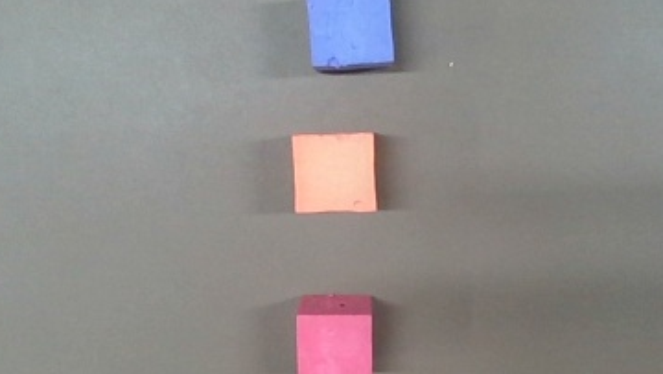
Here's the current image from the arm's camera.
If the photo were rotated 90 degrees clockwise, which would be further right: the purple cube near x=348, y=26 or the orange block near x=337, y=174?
The purple cube.
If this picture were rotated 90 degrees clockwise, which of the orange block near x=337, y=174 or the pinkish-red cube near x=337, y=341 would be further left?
The pinkish-red cube.
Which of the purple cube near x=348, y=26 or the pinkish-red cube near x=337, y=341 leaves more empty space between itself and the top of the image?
The pinkish-red cube.
